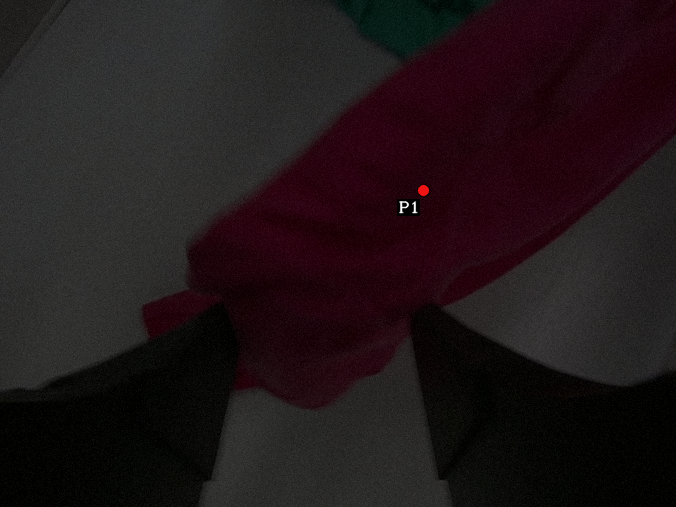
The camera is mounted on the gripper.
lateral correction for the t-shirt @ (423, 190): Right
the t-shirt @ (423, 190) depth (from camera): 12.6 cm
